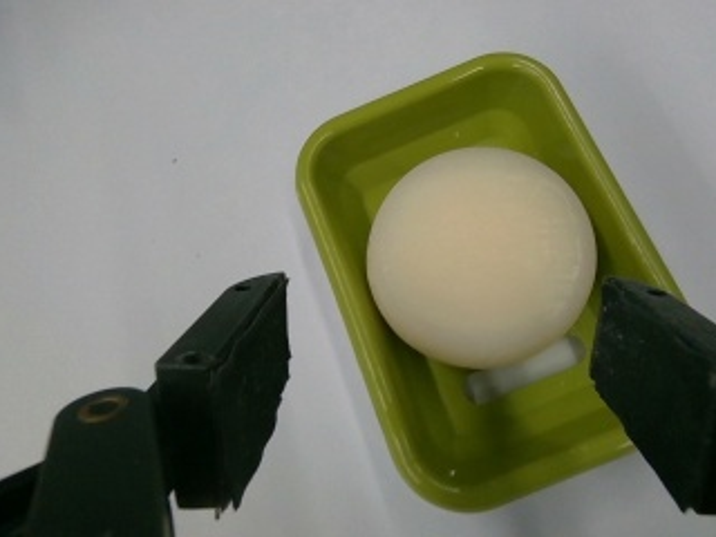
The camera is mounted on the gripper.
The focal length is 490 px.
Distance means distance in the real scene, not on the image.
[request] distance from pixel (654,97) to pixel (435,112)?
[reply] 91 mm.
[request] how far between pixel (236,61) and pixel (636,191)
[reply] 181 mm.
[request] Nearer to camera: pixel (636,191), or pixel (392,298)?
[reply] Pixel (392,298).
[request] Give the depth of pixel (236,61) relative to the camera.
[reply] 226 mm.
